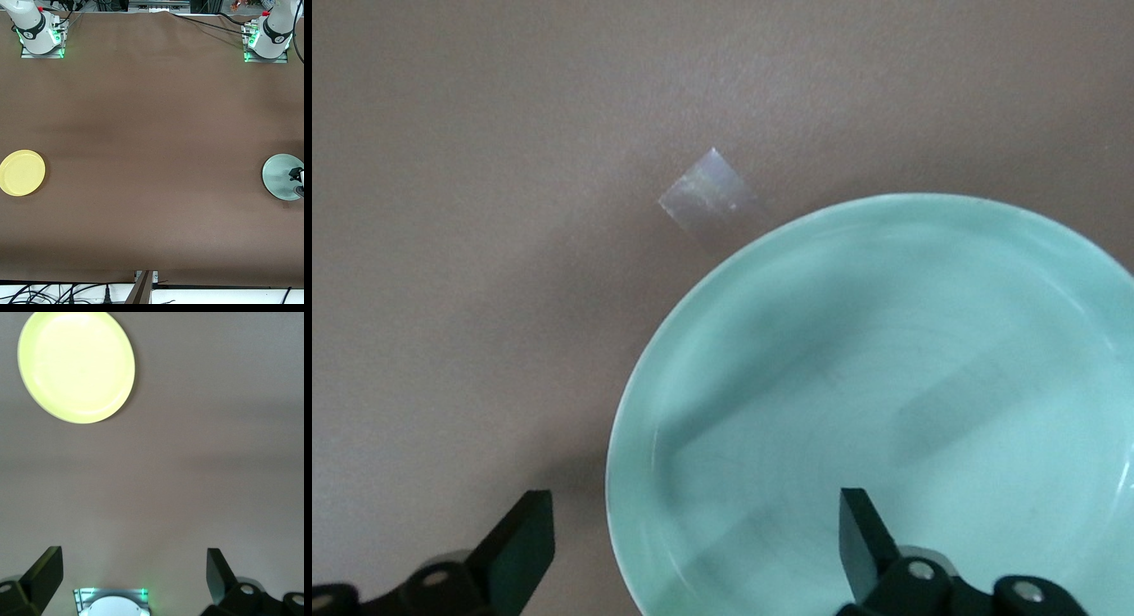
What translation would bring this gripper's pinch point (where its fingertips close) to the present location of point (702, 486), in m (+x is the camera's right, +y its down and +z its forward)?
(0.003, -0.006, -0.005)

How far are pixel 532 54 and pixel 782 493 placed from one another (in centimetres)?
15.2

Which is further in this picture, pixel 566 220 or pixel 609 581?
pixel 609 581

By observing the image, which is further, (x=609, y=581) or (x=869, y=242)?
(x=609, y=581)

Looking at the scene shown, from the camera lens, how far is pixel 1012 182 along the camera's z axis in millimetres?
149

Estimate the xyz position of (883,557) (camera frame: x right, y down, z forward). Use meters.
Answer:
(0.036, 0.056, 0.114)

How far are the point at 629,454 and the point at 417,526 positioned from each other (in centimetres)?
8.8

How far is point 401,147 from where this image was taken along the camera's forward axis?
0.479ft

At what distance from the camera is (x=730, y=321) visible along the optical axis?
0.490ft

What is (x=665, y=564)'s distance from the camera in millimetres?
158

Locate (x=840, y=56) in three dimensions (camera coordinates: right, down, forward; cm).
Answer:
(3.2, -7.4, 14.1)

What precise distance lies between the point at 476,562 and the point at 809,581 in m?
0.104

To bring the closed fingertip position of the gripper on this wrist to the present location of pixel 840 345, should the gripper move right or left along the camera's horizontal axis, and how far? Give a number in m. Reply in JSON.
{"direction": "right", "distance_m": 0.045}

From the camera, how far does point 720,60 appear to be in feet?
0.463

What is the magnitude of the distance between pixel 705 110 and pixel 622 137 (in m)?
0.026

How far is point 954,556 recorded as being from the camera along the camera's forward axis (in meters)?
0.163

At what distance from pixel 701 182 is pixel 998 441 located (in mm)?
124

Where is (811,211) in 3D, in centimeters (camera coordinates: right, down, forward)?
(2.6, -3.1, 15.0)

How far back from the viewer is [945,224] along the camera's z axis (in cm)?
14.0

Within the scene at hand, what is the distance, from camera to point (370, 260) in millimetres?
153

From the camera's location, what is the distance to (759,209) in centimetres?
15.0

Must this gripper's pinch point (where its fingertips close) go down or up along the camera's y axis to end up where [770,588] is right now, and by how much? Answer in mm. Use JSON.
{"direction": "down", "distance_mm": 30}

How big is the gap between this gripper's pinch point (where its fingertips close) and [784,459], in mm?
33

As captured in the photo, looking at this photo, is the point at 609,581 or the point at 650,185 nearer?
the point at 650,185

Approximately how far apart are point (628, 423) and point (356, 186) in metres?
0.109
